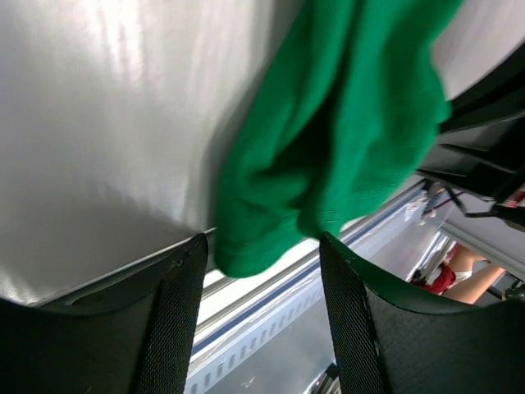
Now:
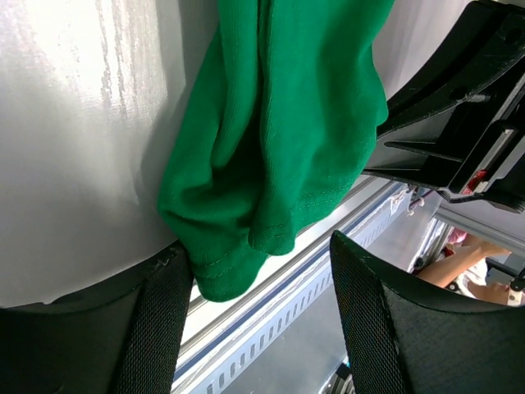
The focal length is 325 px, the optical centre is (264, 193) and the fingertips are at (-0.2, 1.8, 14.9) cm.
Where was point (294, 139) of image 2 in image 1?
[354, 128]
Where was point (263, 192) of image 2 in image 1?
[320, 177]
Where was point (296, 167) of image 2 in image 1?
[351, 157]
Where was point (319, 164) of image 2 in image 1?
[373, 157]
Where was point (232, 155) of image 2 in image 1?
[294, 138]
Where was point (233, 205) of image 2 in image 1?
[285, 187]
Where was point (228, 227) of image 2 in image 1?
[274, 208]
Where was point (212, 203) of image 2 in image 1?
[266, 184]
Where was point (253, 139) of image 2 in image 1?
[322, 122]
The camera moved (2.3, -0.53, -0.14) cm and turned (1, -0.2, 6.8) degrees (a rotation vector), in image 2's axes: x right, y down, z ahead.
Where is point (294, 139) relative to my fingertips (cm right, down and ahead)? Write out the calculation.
Same point in image 1: (354, 128)
Lens distortion: small
Without the rotation = (354, 128) rotated by (-1, 0.2, -6.8) degrees = (347, 124)
Disparity in x = 347 - 294 = 53 px
Pixels from centre = 347 - 264 = 83 px
Depth = (focal length · move right - pixels from centre · move ahead) / disparity = (325 · 2.3 - 83 · (-0.14)) / 53 = (747.5 - (-11.62)) / 53 = 759.12 / 53 = 14.3 cm
Right of the camera = (x - centre x) · depth / focal length = (294 - 264) · 14.3 / 325 = 1.3 cm
Down from the camera = (y - centre y) · depth / focal length = (139 - 193) · 14.3 / 325 = -2.4 cm
From the fingertips = (right, down, depth) - fingertips = (1.3, -2.4, 14.3) - (-0.2, 1.8, 14.9) = (1.5, -4.2, -0.6) cm
Is that point where the fingertips would close? no
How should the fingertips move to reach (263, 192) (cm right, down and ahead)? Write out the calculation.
Same point in image 1: (320, 177)
Lens distortion: small
Without the rotation = (320, 177) rotated by (-1, 0.2, -6.8) degrees = (319, 176)
Disparity in x = 319 - 263 = 56 px
Pixels from centre = 319 - 264 = 55 px
Depth = (focal length · move right - pixels from centre · move ahead) / disparity = (325 · 2.3 - 55 · (-0.14)) / 56 = (747.5 - (-7.7)) / 56 = 755.2 / 56 = 13.5 cm
Right of the camera = (x - centre x) · depth / focal length = (263 - 264) · 13.5 / 325 = 0.0 cm
Down from the camera = (y - centre y) · depth / focal length = (192 - 193) · 13.5 / 325 = 0.0 cm
From the fingertips = (right, down, depth) - fingertips = (0.0, 0.0, 13.5) - (-0.2, 1.8, 14.9) = (0.2, -1.8, -1.4) cm
Is that point where the fingertips would close? no
